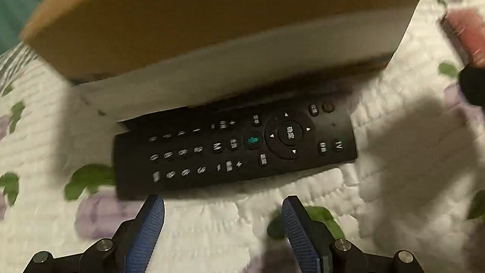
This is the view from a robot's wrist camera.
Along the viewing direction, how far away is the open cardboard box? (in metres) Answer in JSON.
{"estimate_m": 0.083}
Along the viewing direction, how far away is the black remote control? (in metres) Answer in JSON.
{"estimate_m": 0.126}
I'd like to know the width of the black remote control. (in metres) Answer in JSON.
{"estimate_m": 0.042}
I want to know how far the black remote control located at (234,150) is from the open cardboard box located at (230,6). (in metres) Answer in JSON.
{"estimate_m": 0.073}
